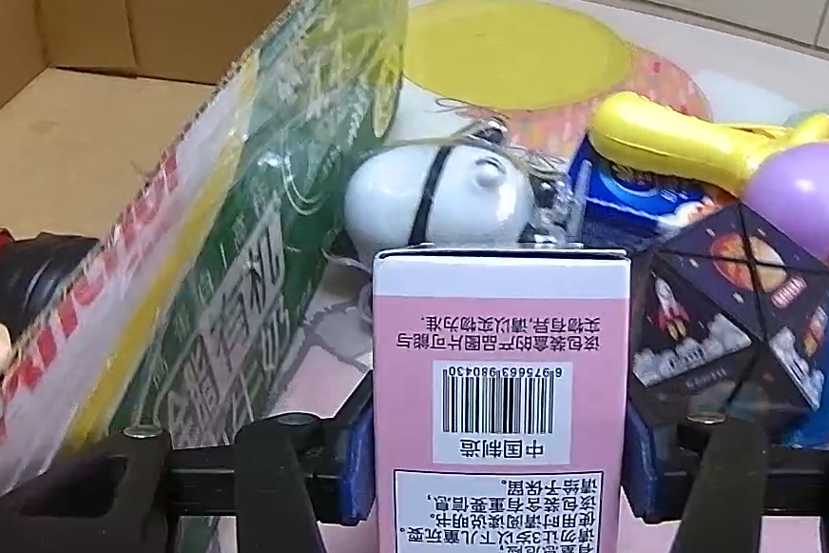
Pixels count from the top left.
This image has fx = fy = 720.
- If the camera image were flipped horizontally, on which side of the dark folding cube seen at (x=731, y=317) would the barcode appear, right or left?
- Right.
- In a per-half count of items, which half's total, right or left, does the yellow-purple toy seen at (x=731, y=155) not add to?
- Left.
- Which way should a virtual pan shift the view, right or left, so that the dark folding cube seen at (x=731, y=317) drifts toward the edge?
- Left.
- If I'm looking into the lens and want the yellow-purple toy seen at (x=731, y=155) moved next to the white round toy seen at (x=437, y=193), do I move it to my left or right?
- Right.
